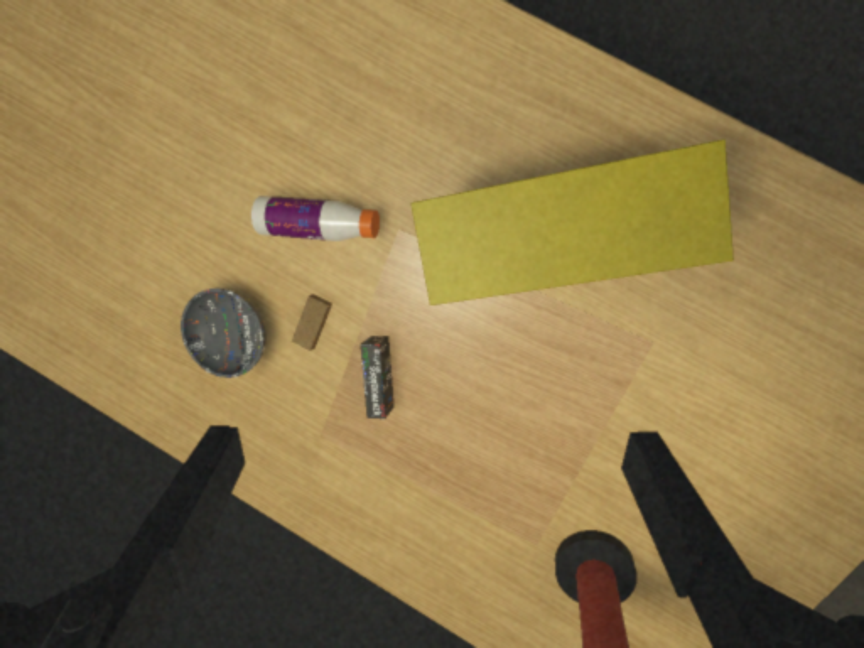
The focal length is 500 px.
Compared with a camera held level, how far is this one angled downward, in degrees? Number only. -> 72
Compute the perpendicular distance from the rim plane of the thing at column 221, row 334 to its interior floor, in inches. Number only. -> 1.0
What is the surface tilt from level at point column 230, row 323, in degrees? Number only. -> 0
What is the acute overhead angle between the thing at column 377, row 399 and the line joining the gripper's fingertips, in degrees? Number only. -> 86
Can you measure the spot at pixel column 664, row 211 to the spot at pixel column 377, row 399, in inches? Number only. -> 13.8
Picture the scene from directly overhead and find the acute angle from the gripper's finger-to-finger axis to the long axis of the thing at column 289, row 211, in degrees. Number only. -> 3
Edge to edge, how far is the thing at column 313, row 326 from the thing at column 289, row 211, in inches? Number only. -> 2.6
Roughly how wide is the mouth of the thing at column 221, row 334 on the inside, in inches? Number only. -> 4.0
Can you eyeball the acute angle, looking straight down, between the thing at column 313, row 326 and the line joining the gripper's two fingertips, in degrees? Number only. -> 66
